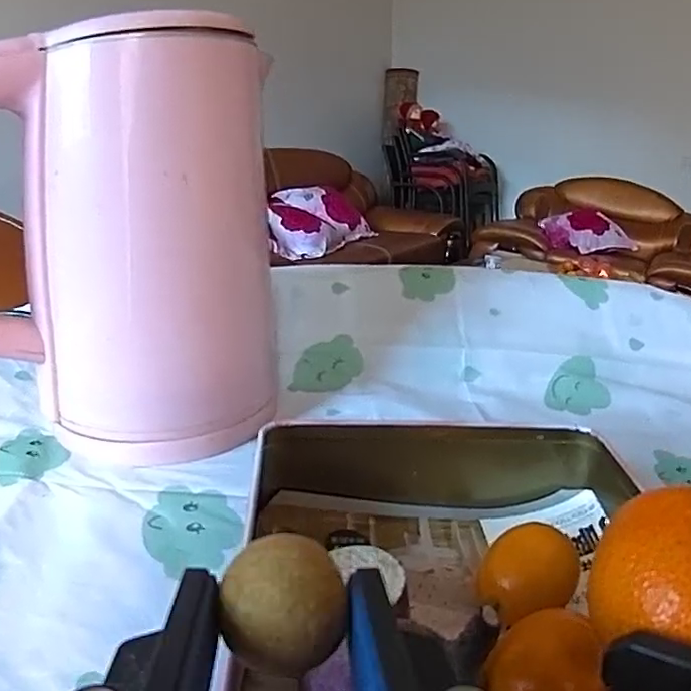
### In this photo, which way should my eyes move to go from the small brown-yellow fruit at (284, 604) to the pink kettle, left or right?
Left

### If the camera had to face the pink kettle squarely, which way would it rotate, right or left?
Left

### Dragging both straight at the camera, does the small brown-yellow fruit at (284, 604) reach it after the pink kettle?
No

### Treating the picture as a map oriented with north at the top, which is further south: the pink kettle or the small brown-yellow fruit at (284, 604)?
The small brown-yellow fruit

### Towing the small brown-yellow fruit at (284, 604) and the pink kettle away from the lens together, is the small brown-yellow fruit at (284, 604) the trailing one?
Yes

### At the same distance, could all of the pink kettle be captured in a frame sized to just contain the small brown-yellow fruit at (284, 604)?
No

